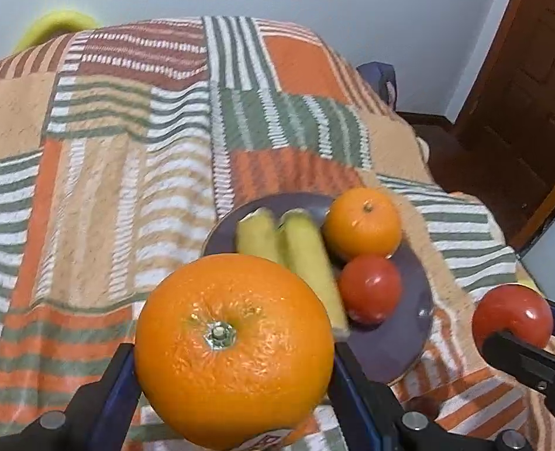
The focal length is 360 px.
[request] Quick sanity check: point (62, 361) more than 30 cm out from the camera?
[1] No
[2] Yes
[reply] 1
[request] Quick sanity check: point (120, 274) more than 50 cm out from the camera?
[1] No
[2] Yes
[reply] 1
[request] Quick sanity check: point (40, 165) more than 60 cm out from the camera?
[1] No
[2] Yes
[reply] 1
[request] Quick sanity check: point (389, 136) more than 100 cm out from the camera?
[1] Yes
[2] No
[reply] 2
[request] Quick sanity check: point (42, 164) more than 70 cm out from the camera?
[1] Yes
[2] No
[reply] 2
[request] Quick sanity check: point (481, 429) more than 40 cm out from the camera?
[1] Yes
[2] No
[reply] 2
